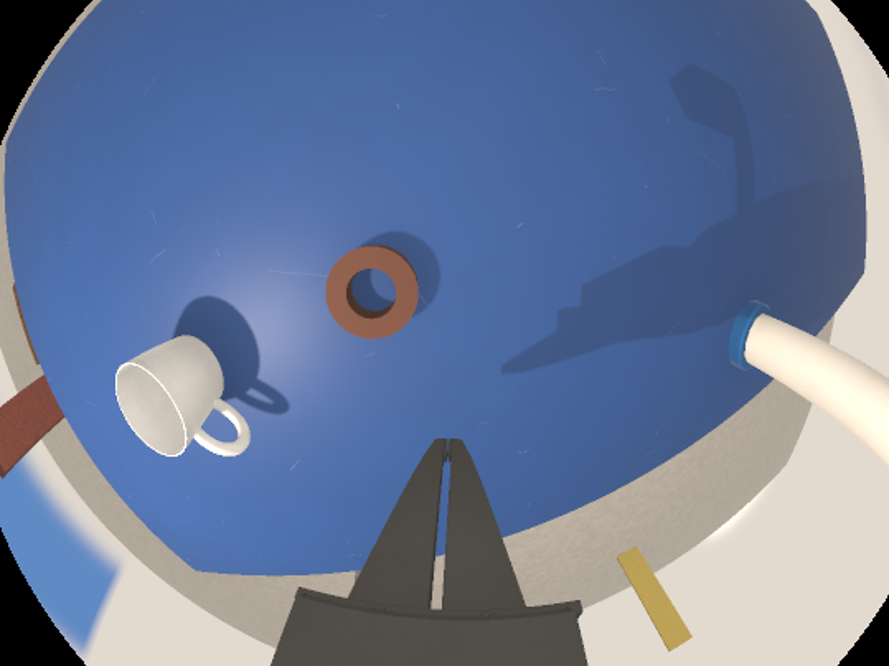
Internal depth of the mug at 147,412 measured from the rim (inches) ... 2.6 inches
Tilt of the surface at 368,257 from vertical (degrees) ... 90 degrees
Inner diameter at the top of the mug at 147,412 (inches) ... 3.0 inches
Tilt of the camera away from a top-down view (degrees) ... 20 degrees
